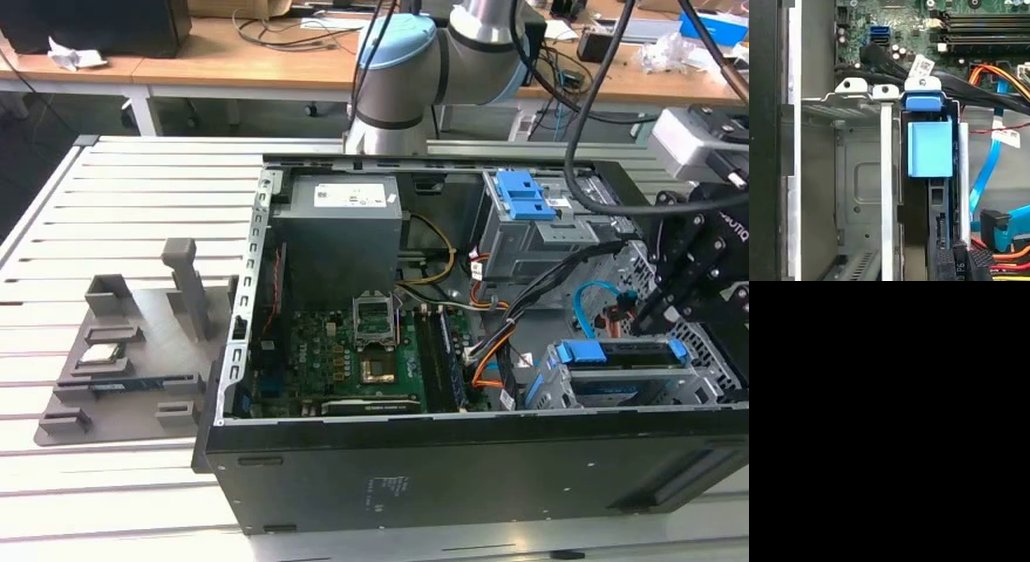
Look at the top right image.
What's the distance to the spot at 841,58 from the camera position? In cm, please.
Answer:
31.8cm
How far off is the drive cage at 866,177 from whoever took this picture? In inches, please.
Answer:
13.2in
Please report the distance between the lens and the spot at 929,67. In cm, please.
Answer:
24.3cm
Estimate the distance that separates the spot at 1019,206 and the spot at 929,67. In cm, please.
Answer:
16.2cm
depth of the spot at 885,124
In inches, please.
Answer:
7.2in
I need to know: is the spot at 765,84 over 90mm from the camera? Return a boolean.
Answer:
true
